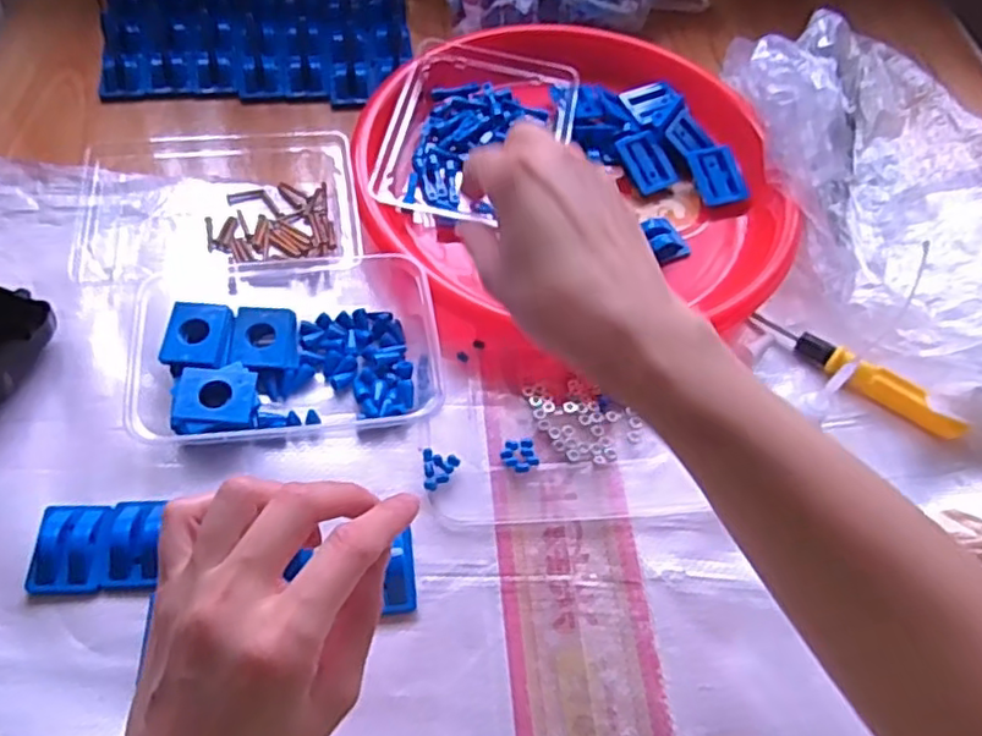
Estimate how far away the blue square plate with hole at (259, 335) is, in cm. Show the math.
Endpoints: (231, 340), (298, 340)
True size ≈ 4.0 cm
Apparent size = 298 - 231 = 67 px
Focal length ≈ 760 px
Depth = focal length · true size / apparent size = 760 · 4.0 / 67 = 45.4 cm
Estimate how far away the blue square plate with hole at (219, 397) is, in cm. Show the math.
Endpoints: (171, 397), (258, 397)
True size ≈ 4.7 cm
Apparent size = 258 - 171 = 87 px
Depth = focal length · true size / apparent size = 760 · 4.7 / 87 = 41.1 cm
